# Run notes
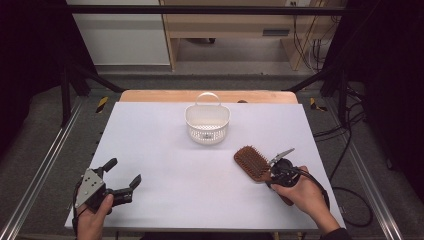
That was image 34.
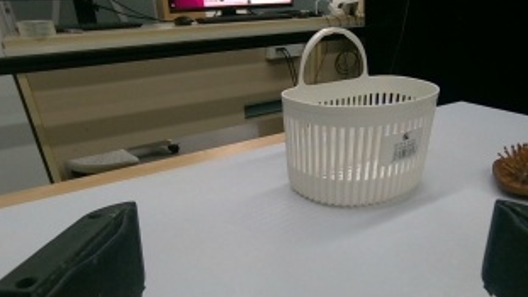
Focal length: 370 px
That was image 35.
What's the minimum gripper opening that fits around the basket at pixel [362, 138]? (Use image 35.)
5.6 in.
